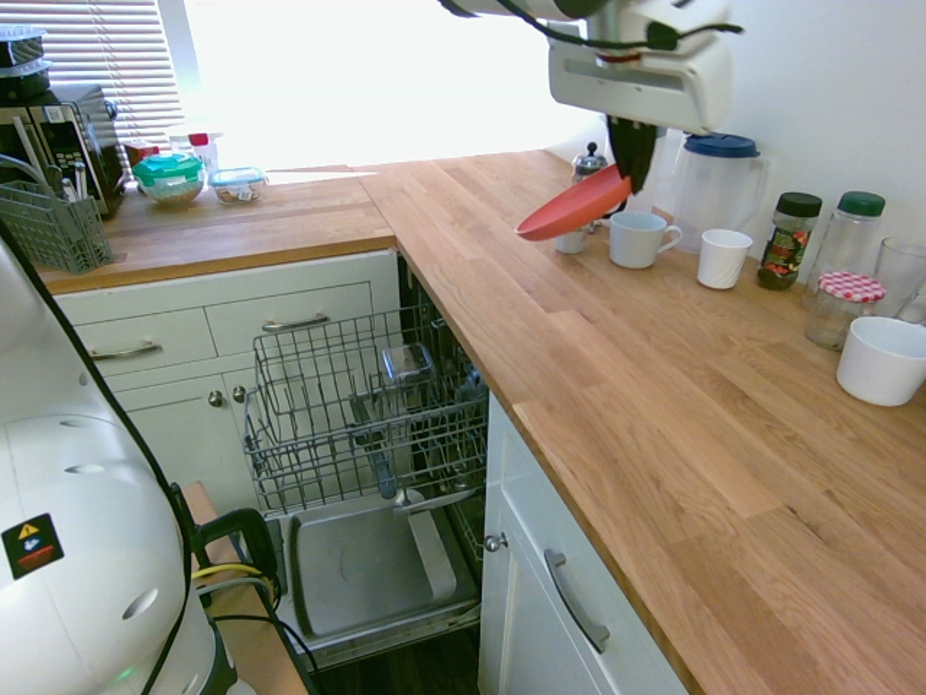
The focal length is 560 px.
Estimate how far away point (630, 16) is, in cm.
48.8
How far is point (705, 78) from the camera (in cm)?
49.0
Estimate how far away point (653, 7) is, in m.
0.484
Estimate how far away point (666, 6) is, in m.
0.484
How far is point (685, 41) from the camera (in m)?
0.471
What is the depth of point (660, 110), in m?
0.546
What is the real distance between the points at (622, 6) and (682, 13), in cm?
5.0
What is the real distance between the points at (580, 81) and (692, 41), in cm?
14.4
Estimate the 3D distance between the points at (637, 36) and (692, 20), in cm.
4.6
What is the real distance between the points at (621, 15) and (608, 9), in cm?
1.3
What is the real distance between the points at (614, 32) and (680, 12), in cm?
5.6
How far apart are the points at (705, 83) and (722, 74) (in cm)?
2.5
